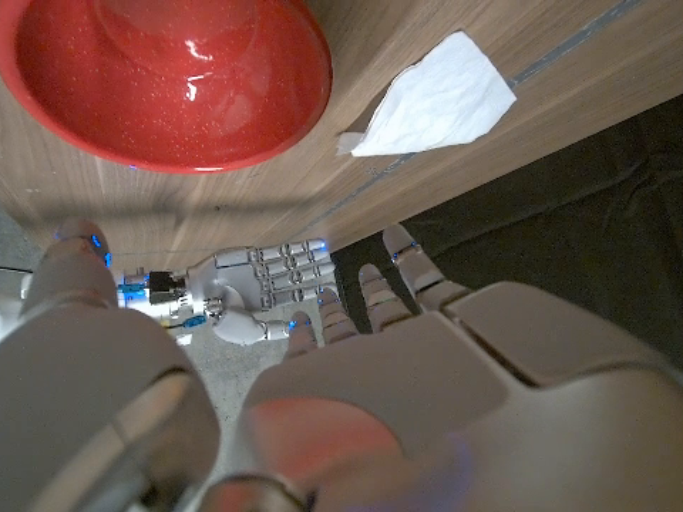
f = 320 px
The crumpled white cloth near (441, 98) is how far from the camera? 0.310 meters
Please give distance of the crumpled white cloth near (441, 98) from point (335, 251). 0.764 meters
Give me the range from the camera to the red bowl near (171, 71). 0.213 meters
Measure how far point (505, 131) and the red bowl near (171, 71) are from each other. 0.393 meters
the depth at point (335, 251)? 1.055 meters
